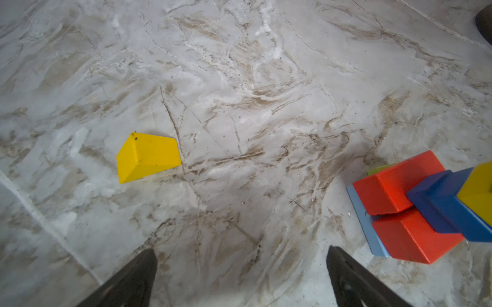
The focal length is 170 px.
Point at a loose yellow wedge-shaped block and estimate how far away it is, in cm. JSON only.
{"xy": [149, 156], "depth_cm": 15.0}
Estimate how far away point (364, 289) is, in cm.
6.5
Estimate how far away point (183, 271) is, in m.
0.144
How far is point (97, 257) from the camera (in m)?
0.143
